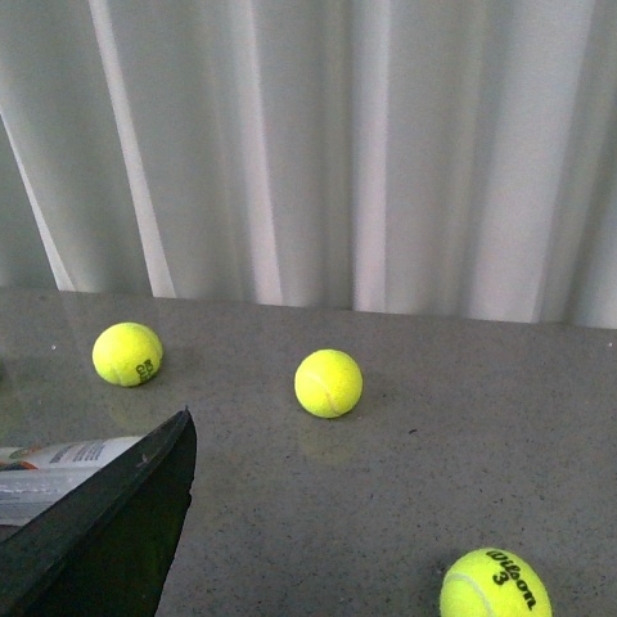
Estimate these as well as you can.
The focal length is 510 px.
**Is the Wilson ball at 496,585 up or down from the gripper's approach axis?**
down

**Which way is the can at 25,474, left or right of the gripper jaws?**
left

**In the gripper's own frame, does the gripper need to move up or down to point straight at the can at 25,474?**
down

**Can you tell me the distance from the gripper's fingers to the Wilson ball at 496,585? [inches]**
10.3 inches

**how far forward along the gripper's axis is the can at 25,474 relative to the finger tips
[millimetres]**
185 millimetres

